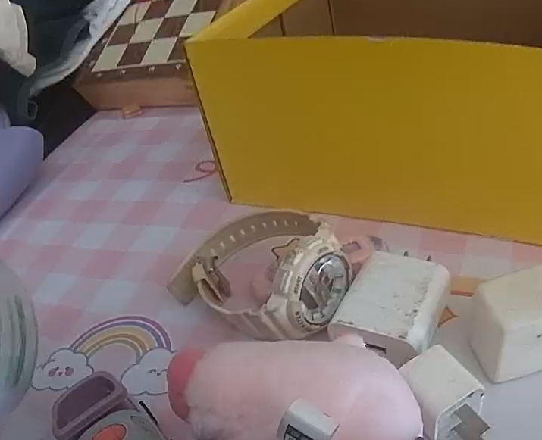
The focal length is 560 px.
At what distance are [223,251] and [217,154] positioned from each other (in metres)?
0.07

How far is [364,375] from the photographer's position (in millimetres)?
125

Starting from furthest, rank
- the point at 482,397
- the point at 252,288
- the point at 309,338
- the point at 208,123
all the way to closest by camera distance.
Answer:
the point at 208,123 > the point at 252,288 > the point at 309,338 > the point at 482,397

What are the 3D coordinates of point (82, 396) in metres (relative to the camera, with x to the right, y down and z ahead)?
(-0.082, 0.073, 0.224)

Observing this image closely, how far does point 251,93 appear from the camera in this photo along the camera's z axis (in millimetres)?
315

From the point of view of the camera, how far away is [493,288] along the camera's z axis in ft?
0.74

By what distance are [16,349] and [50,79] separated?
404 mm

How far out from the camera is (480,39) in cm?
43.5

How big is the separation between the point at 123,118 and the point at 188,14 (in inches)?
4.69

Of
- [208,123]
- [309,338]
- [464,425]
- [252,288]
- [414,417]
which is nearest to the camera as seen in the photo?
[414,417]

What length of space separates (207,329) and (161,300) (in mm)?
42

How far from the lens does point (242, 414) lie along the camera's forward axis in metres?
0.12

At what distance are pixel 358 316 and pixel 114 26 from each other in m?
0.46

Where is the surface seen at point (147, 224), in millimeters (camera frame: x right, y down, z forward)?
(-86, 2, 387)

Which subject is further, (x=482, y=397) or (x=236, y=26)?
(x=236, y=26)

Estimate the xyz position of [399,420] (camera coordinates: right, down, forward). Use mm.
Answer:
(29, 45, 119)

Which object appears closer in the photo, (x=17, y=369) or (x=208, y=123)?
(x=17, y=369)

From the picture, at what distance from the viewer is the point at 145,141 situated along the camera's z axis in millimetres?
489

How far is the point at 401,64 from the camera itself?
0.865 ft

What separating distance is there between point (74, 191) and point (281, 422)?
379 mm

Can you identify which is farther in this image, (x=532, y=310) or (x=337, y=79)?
(x=337, y=79)

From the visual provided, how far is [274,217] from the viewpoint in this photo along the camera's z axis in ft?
1.03

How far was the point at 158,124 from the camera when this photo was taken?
1.677 feet
